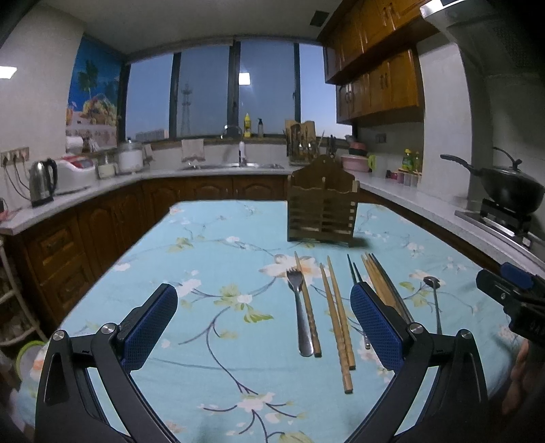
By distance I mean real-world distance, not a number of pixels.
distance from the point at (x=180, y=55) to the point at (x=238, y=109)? 1.02 metres
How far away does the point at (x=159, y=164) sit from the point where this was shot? 1.88 metres
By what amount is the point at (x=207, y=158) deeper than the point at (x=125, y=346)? 1.84 metres
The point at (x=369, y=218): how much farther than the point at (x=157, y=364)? 0.44 metres
